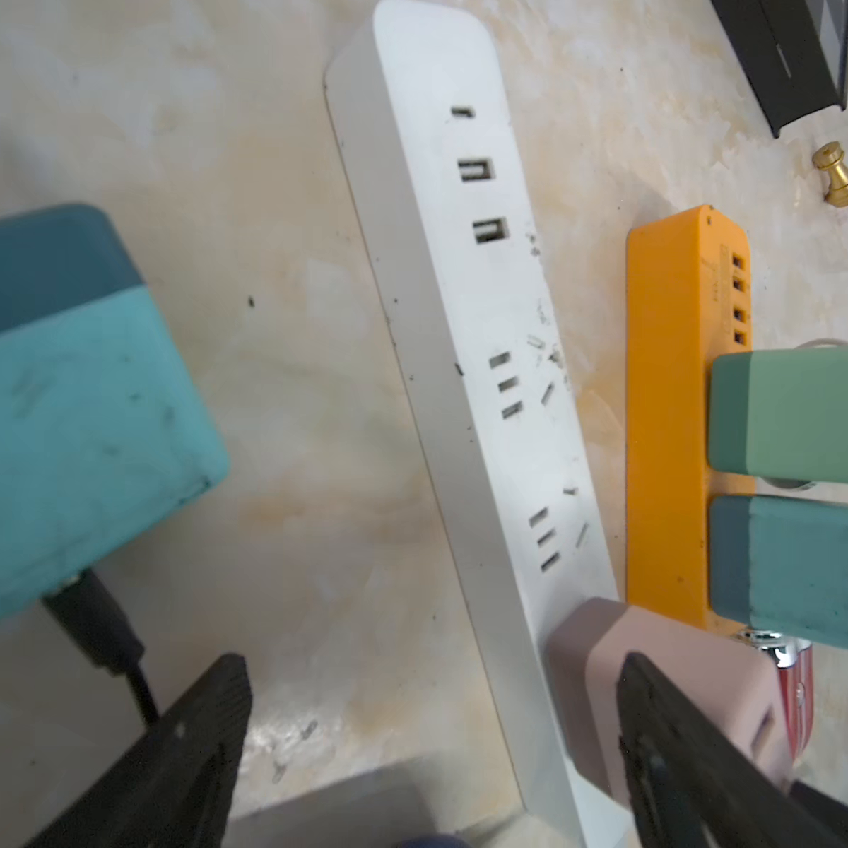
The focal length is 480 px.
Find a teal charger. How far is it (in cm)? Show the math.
Pixel: (797, 567)
Opposite edges: (792, 635), (808, 500)
Size in pixels = sqrt((808 - 792)**2 + (635 - 500)**2) = 136 px
Physical size ~ 4.1 cm
Depth = focal length * physical size / size in pixels = 480 * 4.1 / 136 = 14.5 cm
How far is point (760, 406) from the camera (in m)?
0.162
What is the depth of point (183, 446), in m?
0.075
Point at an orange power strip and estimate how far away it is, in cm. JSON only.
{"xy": [689, 280], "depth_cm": 18.4}
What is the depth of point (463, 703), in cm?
14.1
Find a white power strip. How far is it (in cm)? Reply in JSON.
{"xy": [415, 78], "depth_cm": 10.9}
